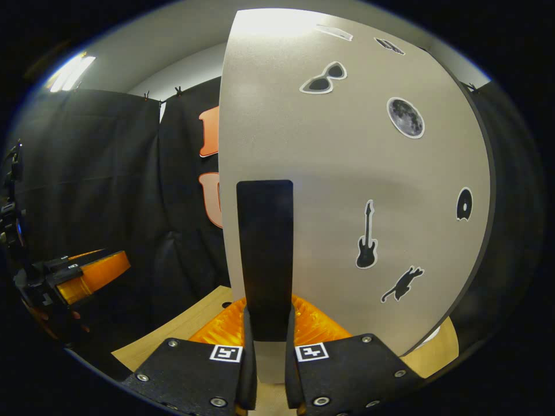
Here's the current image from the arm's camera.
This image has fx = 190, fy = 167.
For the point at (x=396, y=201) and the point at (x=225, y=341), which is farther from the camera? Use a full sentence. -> Between the point at (x=396, y=201) and the point at (x=225, y=341), the object deeper in the scene is the point at (x=396, y=201).
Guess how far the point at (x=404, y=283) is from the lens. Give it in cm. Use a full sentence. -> The point at (x=404, y=283) lies at roughly 14.0 centimetres from the camera.
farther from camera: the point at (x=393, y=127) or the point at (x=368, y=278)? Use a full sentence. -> In terms of distance to the camera, between the point at (x=393, y=127) and the point at (x=368, y=278) the larger belongs to the point at (x=368, y=278).
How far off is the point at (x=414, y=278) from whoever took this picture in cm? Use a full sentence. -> Along the camera's viewing axis, the point at (x=414, y=278) is 13.7 centimetres out.
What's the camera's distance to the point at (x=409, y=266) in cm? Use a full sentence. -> The camera sees the point at (x=409, y=266) at a depth of 13.7 centimetres.
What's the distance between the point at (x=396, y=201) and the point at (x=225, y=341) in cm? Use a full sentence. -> In the real scene, the point at (x=396, y=201) and the point at (x=225, y=341) are separated by 16.6 centimetres, point to point.
